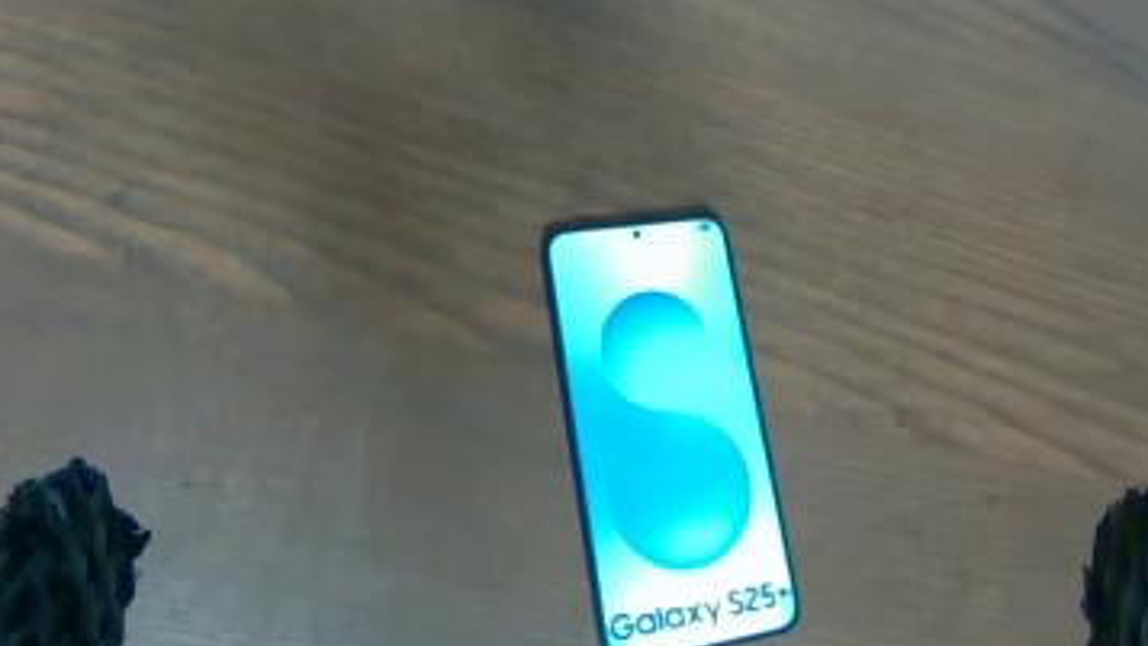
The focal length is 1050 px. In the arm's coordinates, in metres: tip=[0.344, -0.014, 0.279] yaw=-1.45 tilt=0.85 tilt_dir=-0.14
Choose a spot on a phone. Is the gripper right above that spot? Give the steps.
Phone: pixel (683, 531)
Spot straight below the gripper: (361, 566)
Gap right in the image ≈ 0.112 m
Gap up in the image ≈ 0.014 m
Image right, in the arm's axes = (cos(yaw), sin(yaw)) = (cos(-1.45), sin(-1.45)) = (0.121, -0.993)
Image up, in the arm's axes = (-sin(yaw), cos(yaw)) = (0.993, 0.121)
Move = gap right × image right + gap up × image up = 0.112 × (0.121, -0.993) + 0.014 × (0.993, 0.121) = (0.027, -0.110) m
New position = tip + move = (0.344, -0.014) + (0.027, -0.110) = (0.371, -0.124) m
Distance to move = √(0.027² + (-0.110)²) = 0.113 m
Lined up (within 0.02 m)? 0.113 ≥ 0.02, so no
